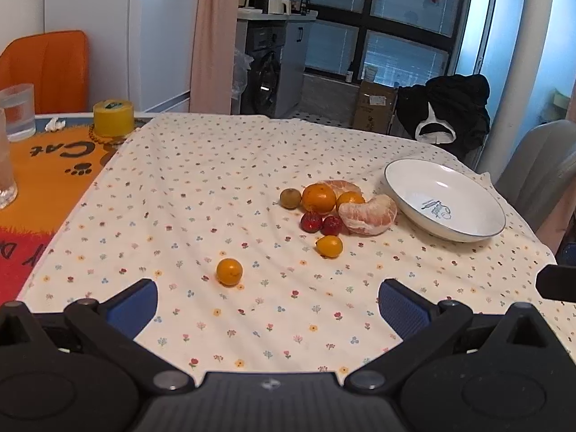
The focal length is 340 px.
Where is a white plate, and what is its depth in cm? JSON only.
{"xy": [452, 207], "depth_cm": 48.3}
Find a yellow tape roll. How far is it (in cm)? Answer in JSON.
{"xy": [113, 117], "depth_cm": 54.2}
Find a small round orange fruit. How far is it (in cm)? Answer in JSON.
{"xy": [319, 196], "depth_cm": 41.2}
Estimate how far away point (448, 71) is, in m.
2.389
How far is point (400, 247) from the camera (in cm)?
39.5
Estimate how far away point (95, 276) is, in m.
0.296
